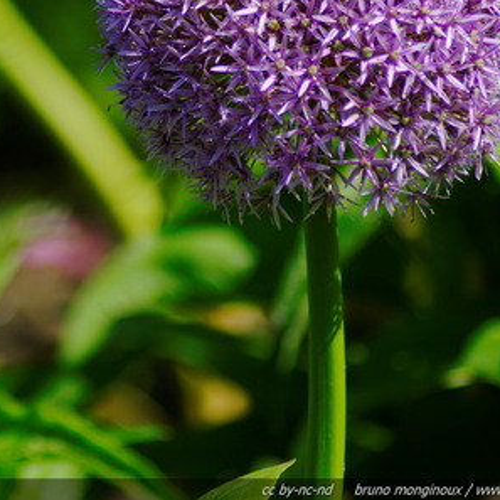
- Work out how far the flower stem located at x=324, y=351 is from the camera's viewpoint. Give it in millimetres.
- 429 mm
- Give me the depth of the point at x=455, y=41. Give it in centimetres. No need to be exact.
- 41 cm
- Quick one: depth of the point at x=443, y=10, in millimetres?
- 404 mm
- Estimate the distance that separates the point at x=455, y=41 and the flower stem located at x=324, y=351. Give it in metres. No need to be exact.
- 0.09 m
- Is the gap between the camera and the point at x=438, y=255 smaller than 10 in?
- no
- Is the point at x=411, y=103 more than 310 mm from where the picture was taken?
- yes
